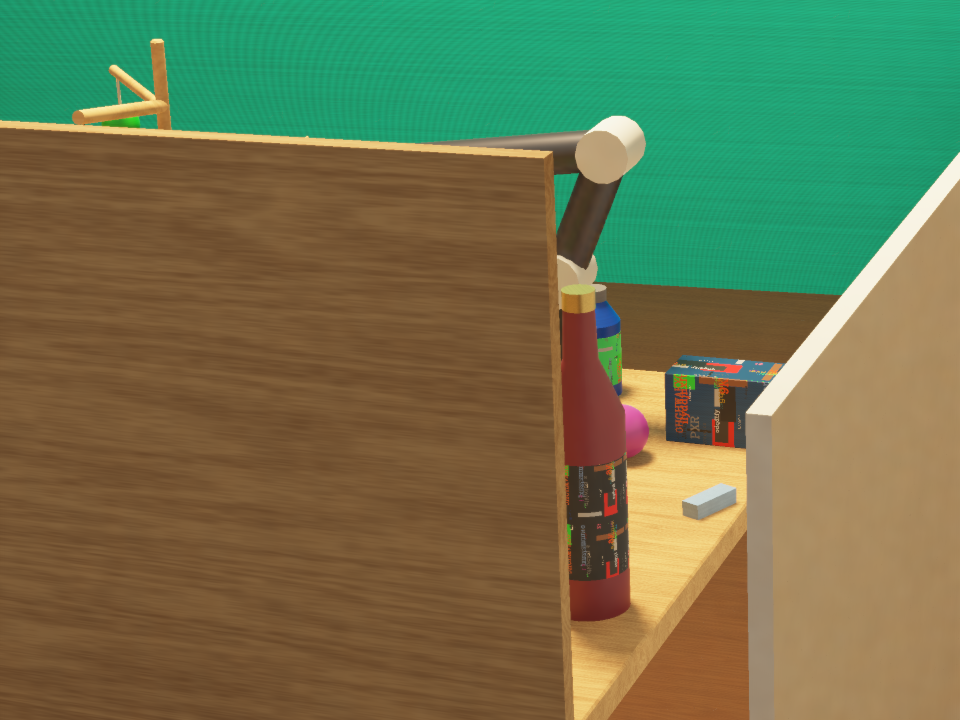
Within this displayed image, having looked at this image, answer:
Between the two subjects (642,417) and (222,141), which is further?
(642,417)

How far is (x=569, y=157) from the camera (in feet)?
8.834

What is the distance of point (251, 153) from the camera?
2007mm

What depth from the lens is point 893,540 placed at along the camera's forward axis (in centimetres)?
235.3

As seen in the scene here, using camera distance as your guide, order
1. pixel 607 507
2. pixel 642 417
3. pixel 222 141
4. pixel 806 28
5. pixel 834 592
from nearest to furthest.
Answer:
1. pixel 222 141
2. pixel 834 592
3. pixel 607 507
4. pixel 642 417
5. pixel 806 28

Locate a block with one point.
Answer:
(709, 501)

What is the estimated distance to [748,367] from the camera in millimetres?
2716

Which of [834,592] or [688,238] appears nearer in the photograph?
[834,592]

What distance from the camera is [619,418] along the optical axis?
2.278 meters

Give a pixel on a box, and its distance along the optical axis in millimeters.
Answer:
(713, 398), 2699 millimeters

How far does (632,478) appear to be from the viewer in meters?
2.642

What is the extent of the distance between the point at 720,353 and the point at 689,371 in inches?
101.99

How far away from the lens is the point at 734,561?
4.301m

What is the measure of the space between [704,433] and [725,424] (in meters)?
0.026

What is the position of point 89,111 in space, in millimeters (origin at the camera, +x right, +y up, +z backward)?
(-373, 238, -2474)

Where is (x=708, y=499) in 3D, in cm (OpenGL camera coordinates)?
(22.4, -13.7, -253.9)

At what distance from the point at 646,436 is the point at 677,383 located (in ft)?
0.236

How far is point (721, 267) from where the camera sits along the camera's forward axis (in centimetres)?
568.0

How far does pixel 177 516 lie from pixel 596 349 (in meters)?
0.400
